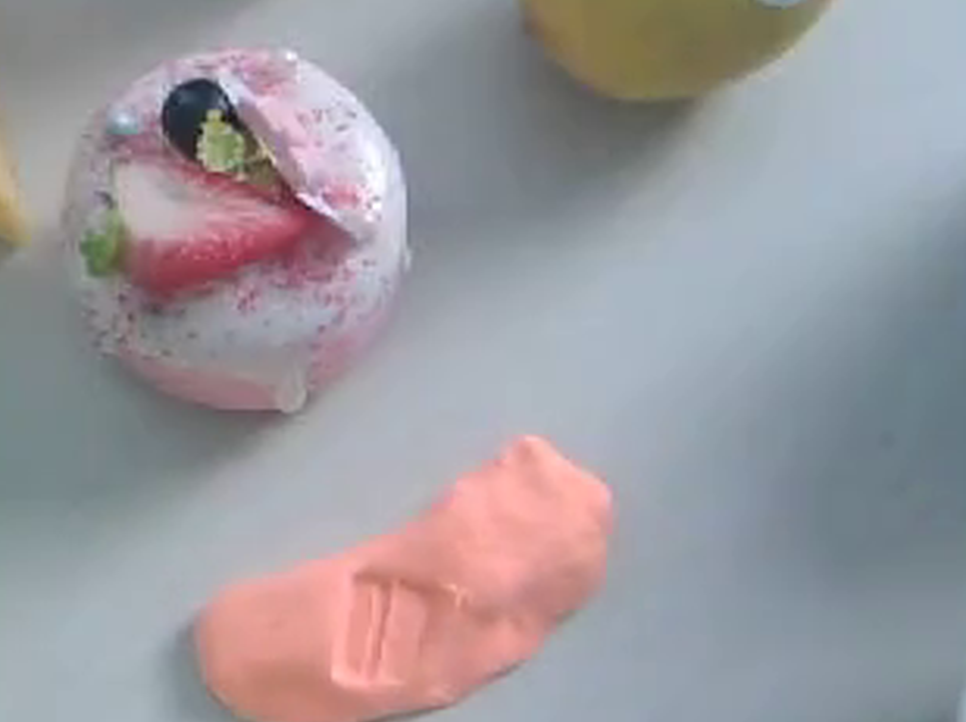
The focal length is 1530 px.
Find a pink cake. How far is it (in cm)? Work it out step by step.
Pixel: (232, 210)
Edges: (236, 51), (236, 407)
Size in pixels = 407 − 51 = 356 px
Real size ≈ 6.7 cm
Depth = focal length × real size ÷ size in pixels = 1530 × 6.7 ÷ 356 = 28.8 cm
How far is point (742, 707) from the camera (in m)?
0.295
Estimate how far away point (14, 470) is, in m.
0.313
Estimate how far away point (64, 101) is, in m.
0.328
